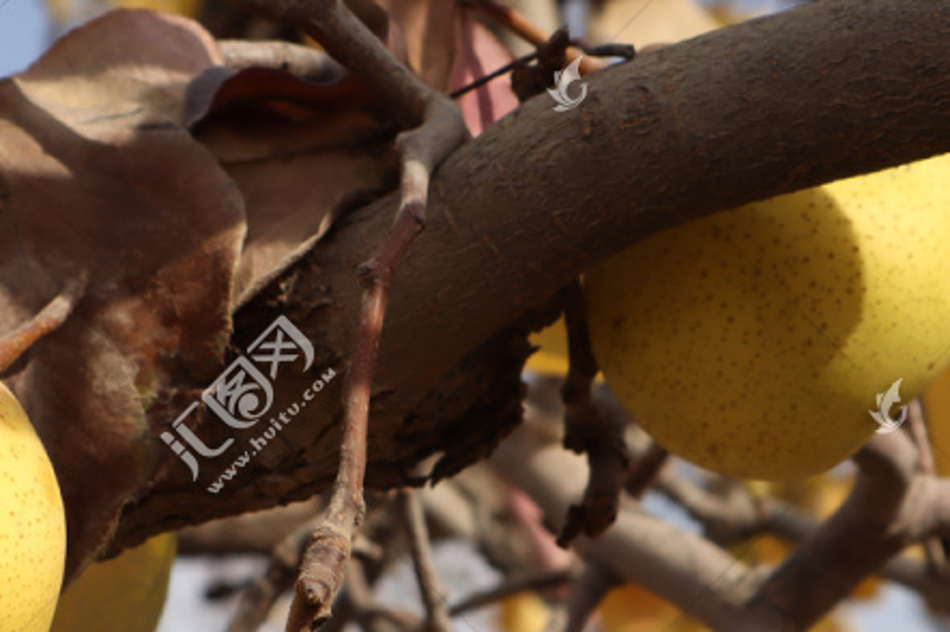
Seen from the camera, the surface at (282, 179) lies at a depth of 433 mm.
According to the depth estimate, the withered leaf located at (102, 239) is 429 mm from the camera.
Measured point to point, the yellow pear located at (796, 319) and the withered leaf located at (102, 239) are 119 mm apart.
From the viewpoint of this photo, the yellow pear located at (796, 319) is 416 mm away.
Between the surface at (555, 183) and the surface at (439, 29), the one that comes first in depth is the surface at (555, 183).
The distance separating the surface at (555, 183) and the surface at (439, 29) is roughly 82 mm.
